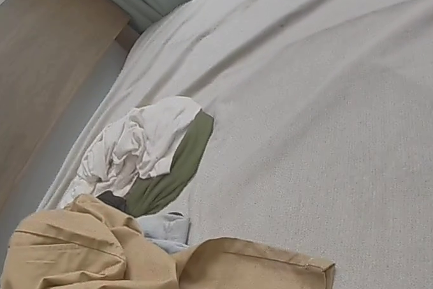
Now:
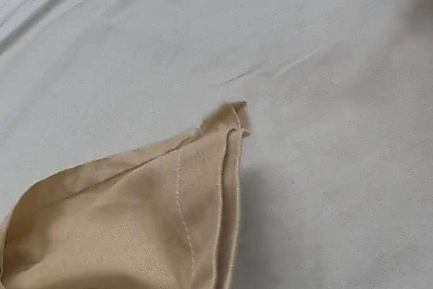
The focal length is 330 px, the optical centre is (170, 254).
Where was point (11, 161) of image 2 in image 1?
[292, 191]
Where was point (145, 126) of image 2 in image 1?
out of view
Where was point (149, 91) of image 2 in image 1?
out of view
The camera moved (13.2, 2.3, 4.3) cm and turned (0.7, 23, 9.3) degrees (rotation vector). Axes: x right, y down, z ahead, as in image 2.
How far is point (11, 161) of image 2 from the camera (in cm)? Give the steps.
In image 1: (292, 191)
Lens distortion: too large to triangulate
Depth by eye: about 29.4 cm
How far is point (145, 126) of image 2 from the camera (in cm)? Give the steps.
In image 1: out of view, so can't triangulate
Depth by eye: about 21.6 cm
